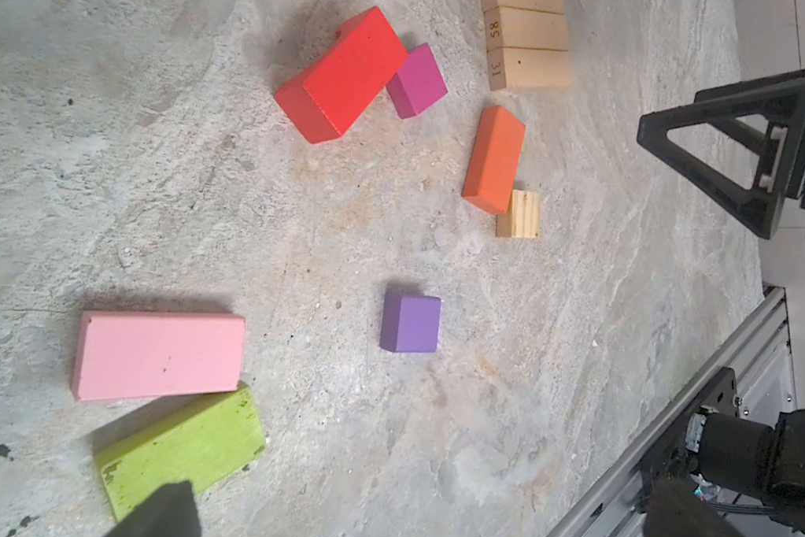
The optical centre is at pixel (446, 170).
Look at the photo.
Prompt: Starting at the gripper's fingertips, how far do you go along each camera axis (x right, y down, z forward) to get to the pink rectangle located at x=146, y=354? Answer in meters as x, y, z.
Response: (-0.106, 0.002, 0.111)

